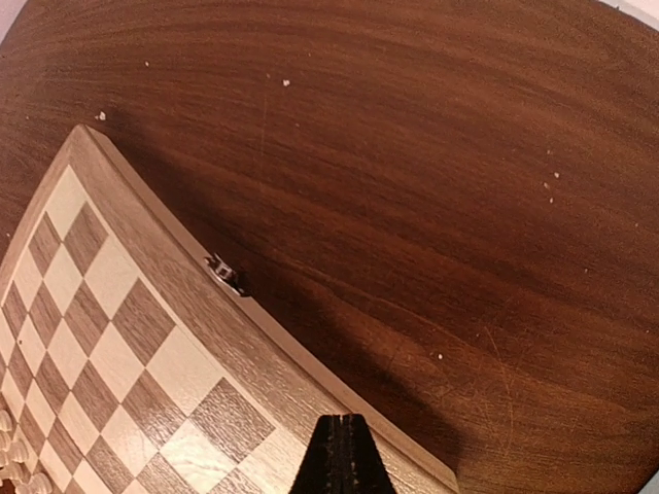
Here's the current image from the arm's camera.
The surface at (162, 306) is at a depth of 14.1 centimeters.
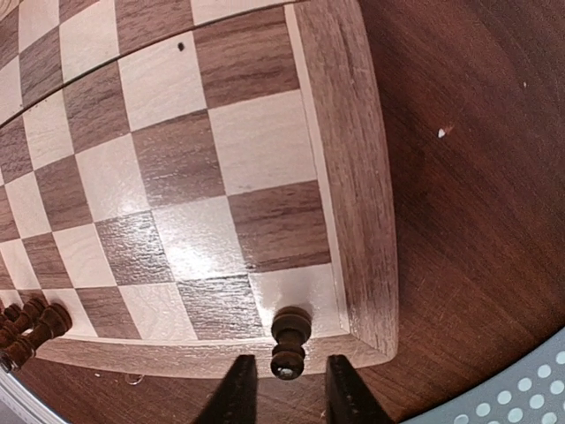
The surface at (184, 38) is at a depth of 8.5 centimeters.
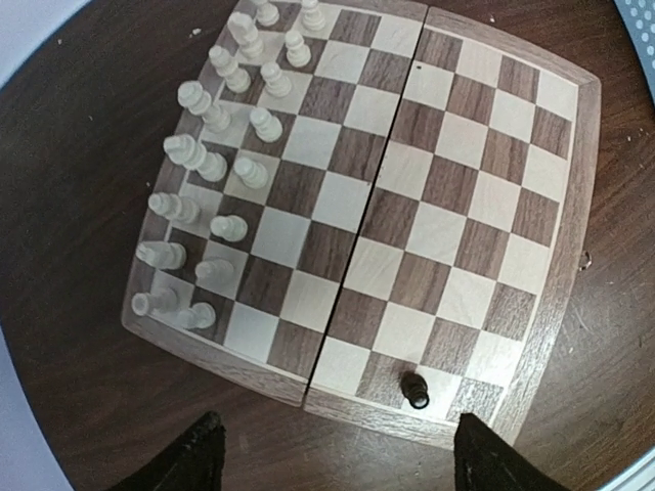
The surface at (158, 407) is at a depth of 23.6 centimeters.
